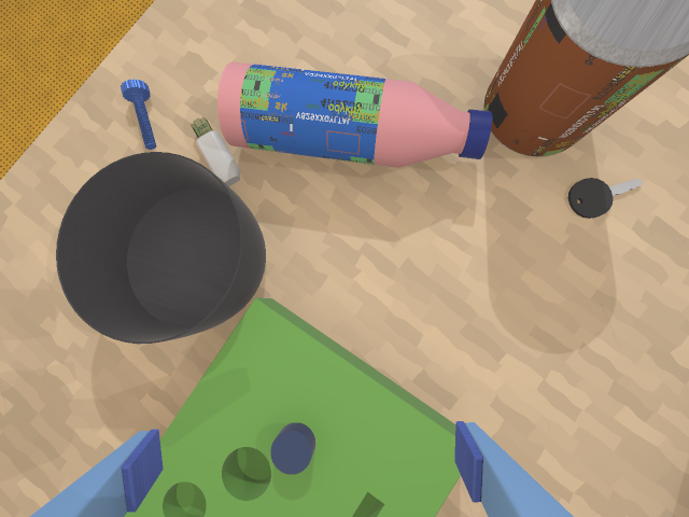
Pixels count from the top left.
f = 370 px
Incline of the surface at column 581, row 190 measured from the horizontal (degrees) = 1
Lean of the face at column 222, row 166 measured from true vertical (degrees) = 89
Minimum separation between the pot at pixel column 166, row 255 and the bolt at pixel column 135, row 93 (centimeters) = 3.7
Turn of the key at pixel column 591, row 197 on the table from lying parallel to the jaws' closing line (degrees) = 36
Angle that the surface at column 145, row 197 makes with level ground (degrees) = 83
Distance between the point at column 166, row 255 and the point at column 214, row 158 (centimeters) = 7.9
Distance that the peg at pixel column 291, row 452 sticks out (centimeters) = 1.4
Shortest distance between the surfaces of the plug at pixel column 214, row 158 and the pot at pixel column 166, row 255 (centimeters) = 0.4
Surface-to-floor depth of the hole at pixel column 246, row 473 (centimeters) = 2.5
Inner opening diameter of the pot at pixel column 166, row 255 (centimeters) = 10.9
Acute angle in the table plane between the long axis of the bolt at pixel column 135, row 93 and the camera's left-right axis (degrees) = 72
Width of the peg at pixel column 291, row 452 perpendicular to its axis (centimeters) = 2.3
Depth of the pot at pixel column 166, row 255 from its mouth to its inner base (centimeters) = 5.7
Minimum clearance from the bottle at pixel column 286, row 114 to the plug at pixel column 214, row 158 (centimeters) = 0.8
